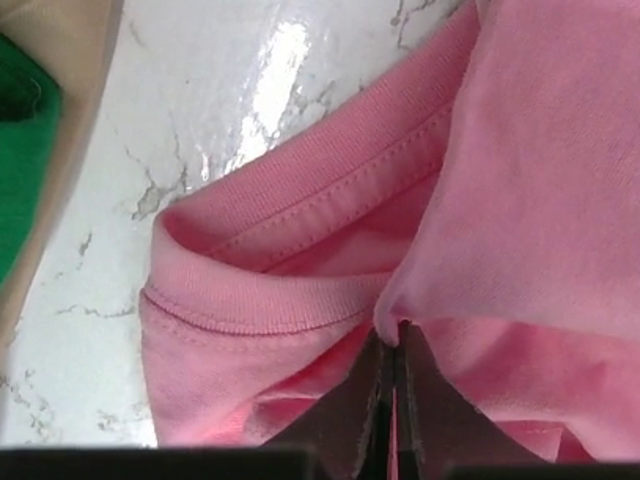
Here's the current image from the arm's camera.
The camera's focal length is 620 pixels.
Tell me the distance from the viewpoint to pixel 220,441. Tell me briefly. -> In this image, the depth of pixel 220,441 is roughly 16.4 centimeters.
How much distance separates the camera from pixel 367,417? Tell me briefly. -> Seen from the camera, pixel 367,417 lies at a depth of 8.8 centimeters.
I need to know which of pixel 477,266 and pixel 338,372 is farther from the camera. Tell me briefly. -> From the camera's viewpoint, the farther of pixel 477,266 and pixel 338,372 is pixel 338,372.
